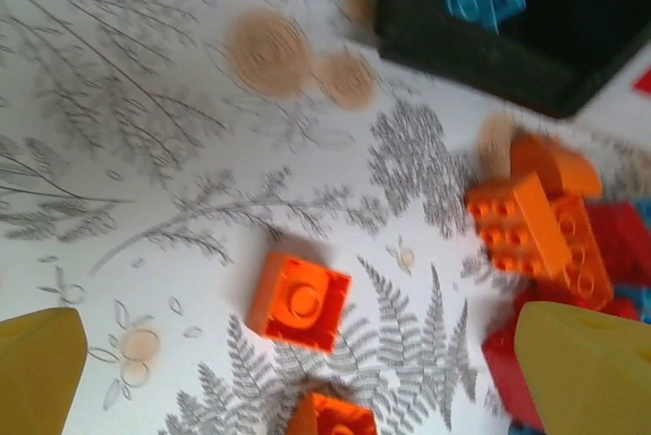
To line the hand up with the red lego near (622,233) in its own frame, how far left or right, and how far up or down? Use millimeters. Move the gripper 177 mm right and 66 mm down.
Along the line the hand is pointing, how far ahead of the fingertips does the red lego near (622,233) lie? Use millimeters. Roughly 129 mm ahead of the tips.
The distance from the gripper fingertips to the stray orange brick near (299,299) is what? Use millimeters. The gap is 83 mm.
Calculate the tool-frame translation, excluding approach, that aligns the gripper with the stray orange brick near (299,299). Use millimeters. It's 1 mm right and 52 mm down.
